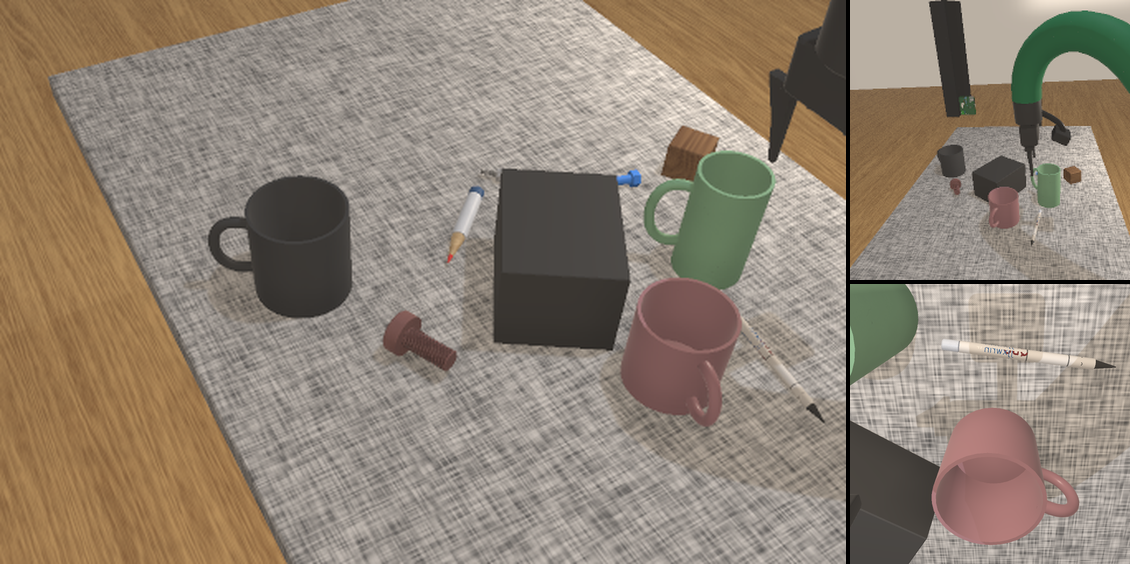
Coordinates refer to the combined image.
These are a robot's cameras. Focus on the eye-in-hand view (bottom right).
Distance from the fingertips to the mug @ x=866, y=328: 0.11m.
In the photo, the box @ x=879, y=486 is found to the left of the gripper.
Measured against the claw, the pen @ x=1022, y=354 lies right.
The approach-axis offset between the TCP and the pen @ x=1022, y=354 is 0.17m.
